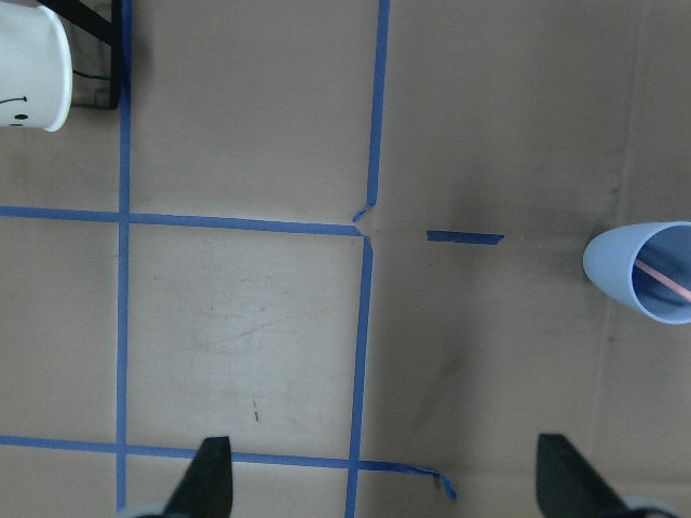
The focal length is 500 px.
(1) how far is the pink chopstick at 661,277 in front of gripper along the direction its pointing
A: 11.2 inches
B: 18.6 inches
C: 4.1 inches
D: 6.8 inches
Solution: A
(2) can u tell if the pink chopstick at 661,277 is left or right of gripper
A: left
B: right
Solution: B
